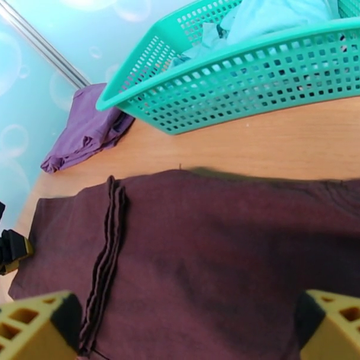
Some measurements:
<question>what sideways move puts the gripper in line with the trousers at 229,248?
A. left: 2.9 cm
B. right: 2.9 cm</question>
<answer>B</answer>
<question>How far does the hand have to reach forward to get level with the trousers at 229,248?
A. 8.3 cm
B. 17.9 cm</question>
<answer>A</answer>
